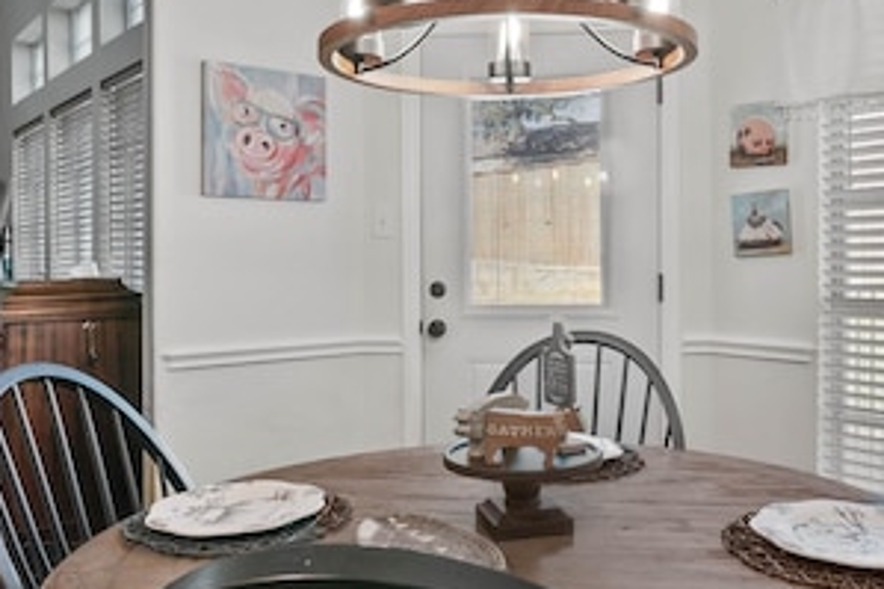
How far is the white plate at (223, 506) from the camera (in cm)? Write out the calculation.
Edge pixels: (143, 517), (326, 501)
Real size ≈ 28.6 cm
Size in pixels = √((326 - 143)² + (517 - 501)²) = 184 px
Focal length ≈ 920 px
Depth = focal length × real size / size in pixels = 920 × 28.6 / 184 = 143.0 cm
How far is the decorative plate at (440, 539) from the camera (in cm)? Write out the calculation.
Edge pixels: (355, 529), (504, 556)
Real size ≈ 21.3 cm
Size in pixels = √((504 - 355)² + (556 - 529)²) = 151 px
Depth = focal length × real size / size in pixels = 920 × 21.3 / 151 = 129.8 cm
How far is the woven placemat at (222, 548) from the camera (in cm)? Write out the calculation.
Edge pixels: (123, 540), (350, 516)
Real size ≈ 32.9 cm
Size in pixels = √((350 - 123)² + (540 - 516)²) = 228 px
Depth = focal length × real size / size in pixels = 920 × 32.9 / 228 = 132.8 cm
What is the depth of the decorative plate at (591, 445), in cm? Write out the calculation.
Edge pixels: (565, 439), (623, 453)
Real size ≈ 11.6 cm
Size in pixels = √((623 - 565)² + (453 - 439)²) = 60 px
Depth = focal length × real size / size in pixels = 920 × 11.6 / 60 = 177.9 cm
